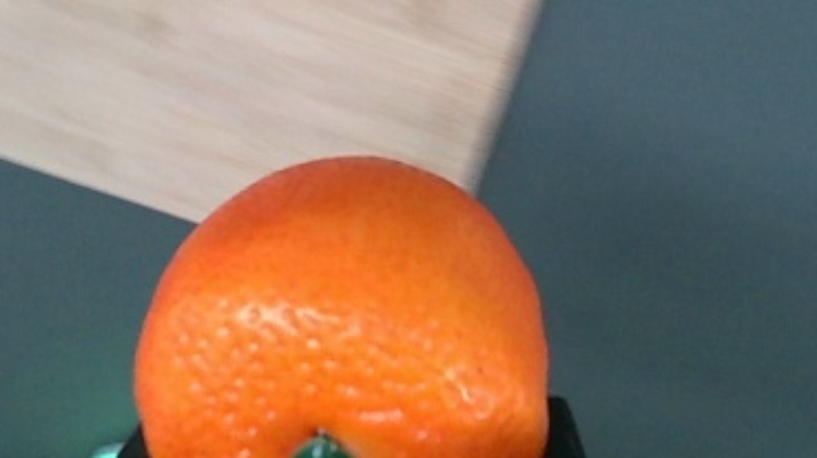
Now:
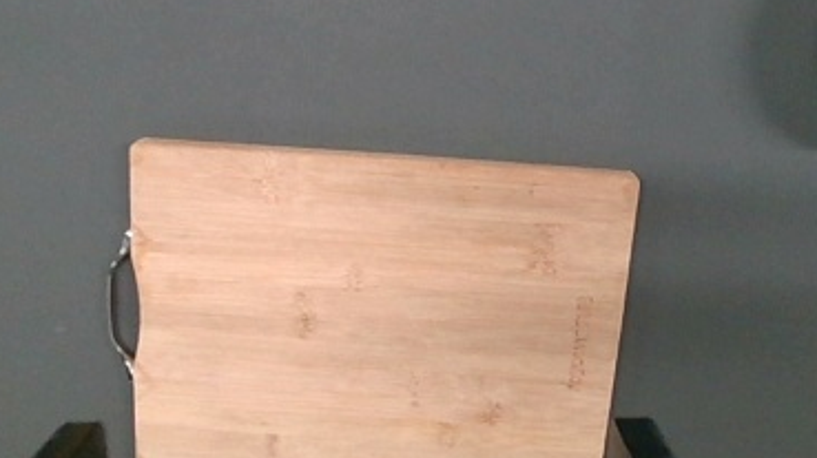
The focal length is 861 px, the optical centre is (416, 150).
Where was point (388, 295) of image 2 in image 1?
[247, 15]
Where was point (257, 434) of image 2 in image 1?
[86, 139]
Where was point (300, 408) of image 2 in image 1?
[133, 120]
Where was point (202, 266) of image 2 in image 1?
out of view
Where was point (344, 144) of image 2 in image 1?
out of view
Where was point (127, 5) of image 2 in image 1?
out of view
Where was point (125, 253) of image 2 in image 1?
out of view
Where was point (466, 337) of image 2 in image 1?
[322, 84]
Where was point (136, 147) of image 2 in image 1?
out of view
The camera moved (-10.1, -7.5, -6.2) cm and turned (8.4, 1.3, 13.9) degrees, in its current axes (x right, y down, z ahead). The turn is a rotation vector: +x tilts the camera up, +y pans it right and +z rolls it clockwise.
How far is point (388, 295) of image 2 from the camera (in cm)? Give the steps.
Same point in image 1: (247, 15)
Lens distortion: small
Without the rotation = (247, 15) rotated by (-8.4, -1.3, -13.9) degrees = (216, 187)
Parallax in x = 216 - 388 = -172 px
Pixels from centre = 216 - 416 = -200 px
Depth = (focal length * move right - pixels from centre * move ahead) / parallax = (861 * (-10.1) - (-200) * (-6.2)) / (-172) = (-8696.1 - 1240) / (-172) = -9936.1 / (-172) = 57.8 cm
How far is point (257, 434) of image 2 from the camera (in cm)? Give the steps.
Same point in image 1: (86, 139)
Lens distortion: small
Without the rotation = (86, 139) rotated by (-8.4, -1.3, -13.9) degrees = (81, 350)
Parallax in x = 81 - 257 = -176 px
Pixels from centre = 81 - 416 = -335 px
Depth = (focal length * move right - pixels from centre * move ahead) / parallax = (861 * (-10.1) - (-335) * (-6.2)) / (-176) = (-8696.1 - 2077) / (-176) = -10773.1 / (-176) = 61.2 cm
